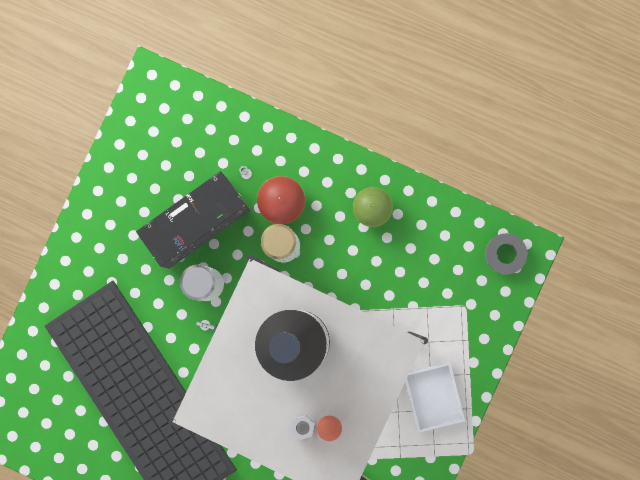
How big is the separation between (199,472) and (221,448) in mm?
50

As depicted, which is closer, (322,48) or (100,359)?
(100,359)

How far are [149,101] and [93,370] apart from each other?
1.434 feet

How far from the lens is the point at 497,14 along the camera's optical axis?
9.636 ft

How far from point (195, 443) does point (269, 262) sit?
30.7 cm

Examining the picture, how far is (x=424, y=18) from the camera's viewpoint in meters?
2.941

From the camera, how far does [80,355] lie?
216.5cm

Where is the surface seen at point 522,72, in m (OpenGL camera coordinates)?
(0.432, 0.357, -2.929)

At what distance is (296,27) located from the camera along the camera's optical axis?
2.949m

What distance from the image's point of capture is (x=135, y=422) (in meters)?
2.157

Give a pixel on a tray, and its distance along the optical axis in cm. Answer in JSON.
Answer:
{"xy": [434, 397], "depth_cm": 215.8}

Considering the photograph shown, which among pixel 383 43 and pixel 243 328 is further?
pixel 383 43

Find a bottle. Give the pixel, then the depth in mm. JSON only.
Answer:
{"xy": [292, 344], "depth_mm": 1352}

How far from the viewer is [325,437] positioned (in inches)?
63.78

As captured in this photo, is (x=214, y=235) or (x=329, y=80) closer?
(x=214, y=235)

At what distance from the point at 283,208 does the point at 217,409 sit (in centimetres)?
53.4

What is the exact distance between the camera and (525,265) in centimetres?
216.8

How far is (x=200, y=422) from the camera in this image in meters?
1.651

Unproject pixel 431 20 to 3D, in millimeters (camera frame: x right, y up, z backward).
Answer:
(239, 470, -2941)
